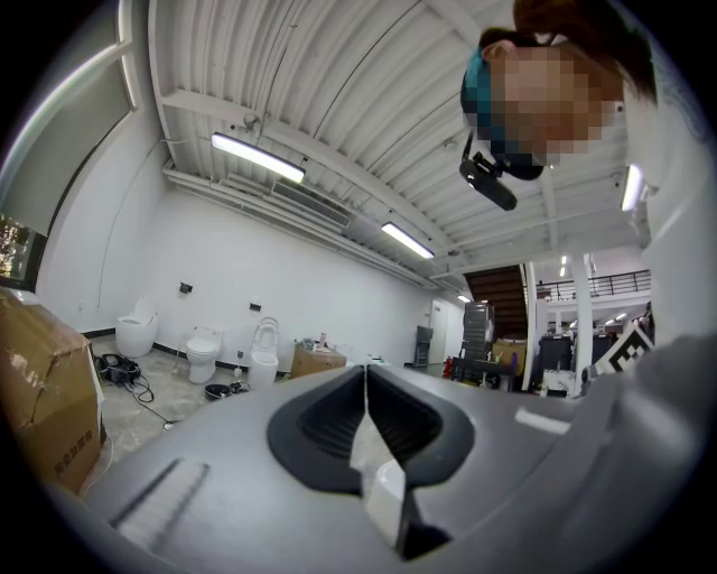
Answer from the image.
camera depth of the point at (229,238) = 2.18 m
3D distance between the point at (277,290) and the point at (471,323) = 3.72 m
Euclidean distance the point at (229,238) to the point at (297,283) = 1.34 m
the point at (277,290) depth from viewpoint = 2.57 m
